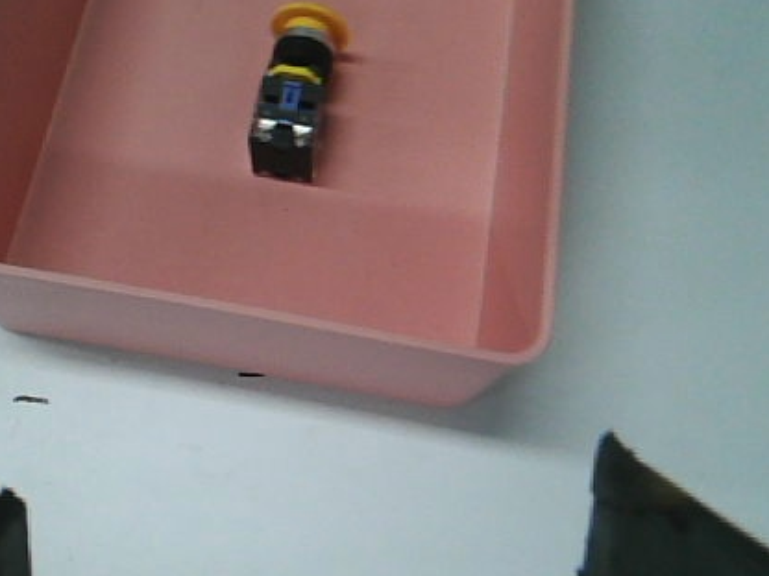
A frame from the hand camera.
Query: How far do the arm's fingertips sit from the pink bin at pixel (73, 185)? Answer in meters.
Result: The gap from the gripper tips to the pink bin at pixel (73, 185) is around 0.346 m.
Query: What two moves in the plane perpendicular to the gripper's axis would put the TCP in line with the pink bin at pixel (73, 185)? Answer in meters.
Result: The sideways and vertical offset from the gripper's axis to the pink bin at pixel (73, 185) is 0.106 m to the left and 0.036 m down.
